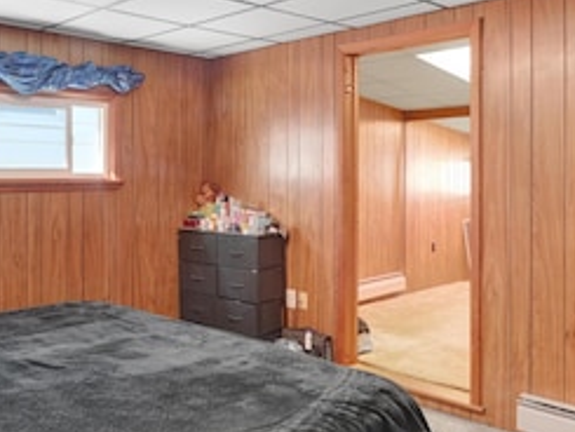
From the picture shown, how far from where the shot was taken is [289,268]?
4924 mm

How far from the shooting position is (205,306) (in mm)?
5001

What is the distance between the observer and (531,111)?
146 inches

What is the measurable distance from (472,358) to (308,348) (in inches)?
48.2

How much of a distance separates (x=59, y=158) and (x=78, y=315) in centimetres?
166

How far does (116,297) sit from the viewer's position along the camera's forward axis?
4694mm

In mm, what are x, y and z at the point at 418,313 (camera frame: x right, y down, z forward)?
(1312, 991, 6792)

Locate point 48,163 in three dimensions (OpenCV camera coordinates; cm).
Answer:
(-179, -40, 435)

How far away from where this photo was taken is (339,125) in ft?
14.9

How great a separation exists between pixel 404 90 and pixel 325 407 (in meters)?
5.37

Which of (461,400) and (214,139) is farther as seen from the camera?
(214,139)

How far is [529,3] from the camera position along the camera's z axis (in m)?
3.66

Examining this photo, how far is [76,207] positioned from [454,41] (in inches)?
112

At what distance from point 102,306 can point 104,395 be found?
1372mm

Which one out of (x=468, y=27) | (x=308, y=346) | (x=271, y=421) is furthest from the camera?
(x=308, y=346)

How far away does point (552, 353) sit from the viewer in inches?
145

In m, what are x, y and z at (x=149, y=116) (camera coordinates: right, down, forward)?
(-1.16, -0.83, 4.90)

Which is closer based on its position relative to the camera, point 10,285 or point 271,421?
point 271,421

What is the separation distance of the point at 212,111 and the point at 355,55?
4.81 feet

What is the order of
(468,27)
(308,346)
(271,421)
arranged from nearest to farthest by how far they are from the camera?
1. (271,421)
2. (468,27)
3. (308,346)

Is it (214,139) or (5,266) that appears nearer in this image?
(5,266)

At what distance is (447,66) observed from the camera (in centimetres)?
610

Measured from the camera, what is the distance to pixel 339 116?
4520mm
